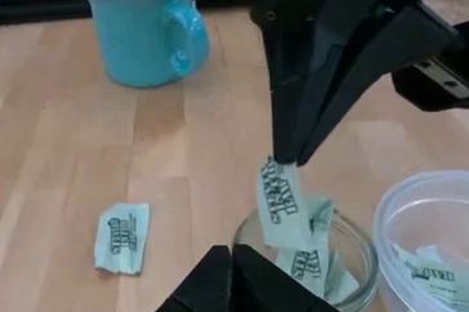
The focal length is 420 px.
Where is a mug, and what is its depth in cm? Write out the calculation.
Position in the image: (151, 29)
Edges: (99, 36), (194, 10)
Size in pixels = sqrt((194 - 99)^2 + (36 - 10)^2) = 98 px
Actual size ≈ 9.6 cm
Depth = focal length * actual size / size in pixels = 420 * 9.6 / 98 = 41.1 cm
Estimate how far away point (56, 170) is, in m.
0.344
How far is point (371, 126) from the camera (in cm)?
35.9
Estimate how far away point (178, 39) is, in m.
0.389
